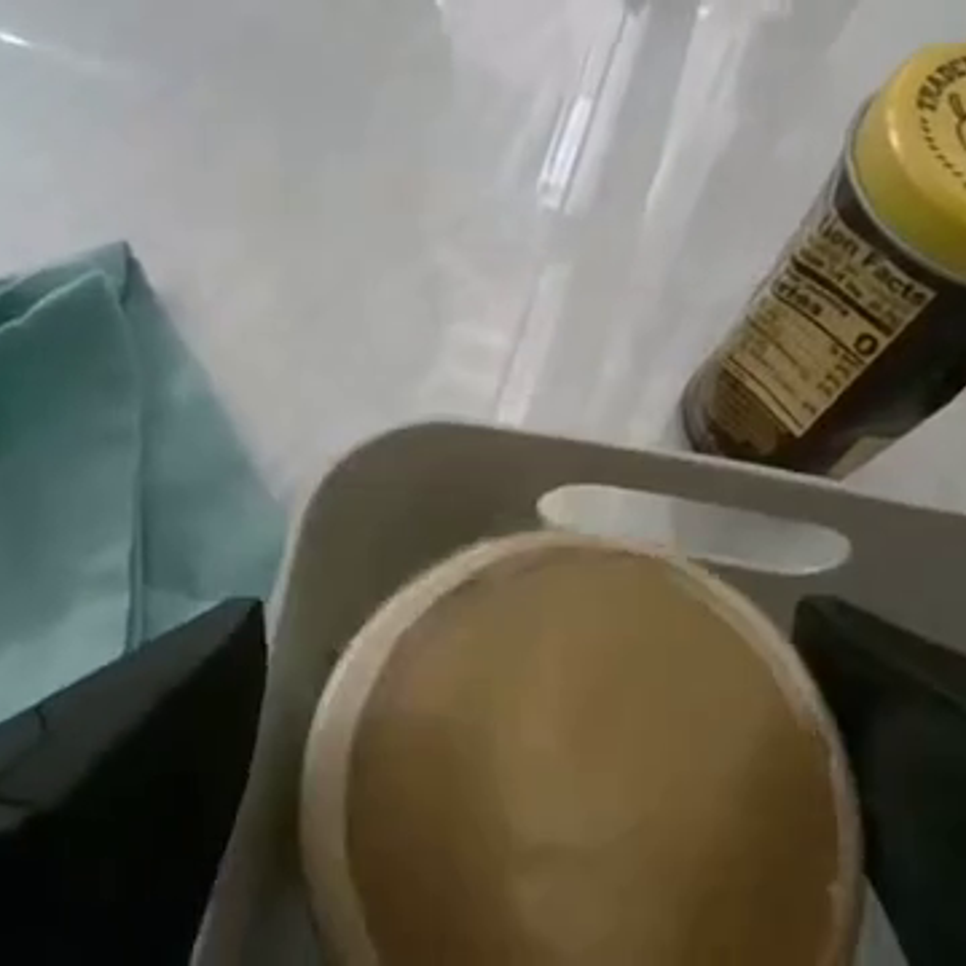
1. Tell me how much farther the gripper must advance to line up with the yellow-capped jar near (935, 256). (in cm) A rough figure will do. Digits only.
6
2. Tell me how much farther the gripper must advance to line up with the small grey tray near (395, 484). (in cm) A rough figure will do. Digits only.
4
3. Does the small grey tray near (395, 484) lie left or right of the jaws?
left
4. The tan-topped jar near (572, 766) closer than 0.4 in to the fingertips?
no
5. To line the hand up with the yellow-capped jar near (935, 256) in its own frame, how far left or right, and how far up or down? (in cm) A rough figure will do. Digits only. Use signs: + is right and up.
(7, 4)
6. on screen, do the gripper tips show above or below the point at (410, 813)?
above
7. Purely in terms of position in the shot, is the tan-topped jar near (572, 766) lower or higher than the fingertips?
lower
